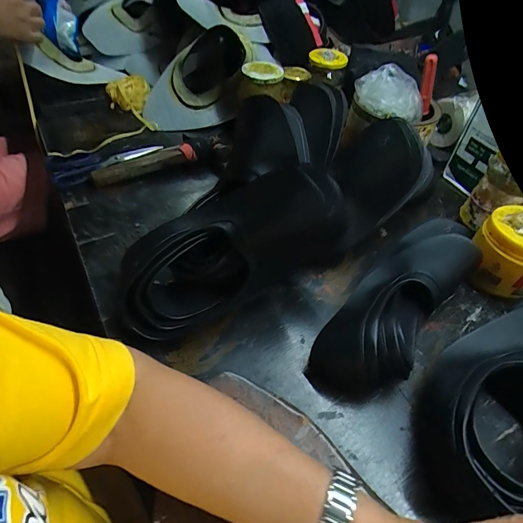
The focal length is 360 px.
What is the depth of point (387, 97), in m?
0.52
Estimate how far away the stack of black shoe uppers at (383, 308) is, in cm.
42.0
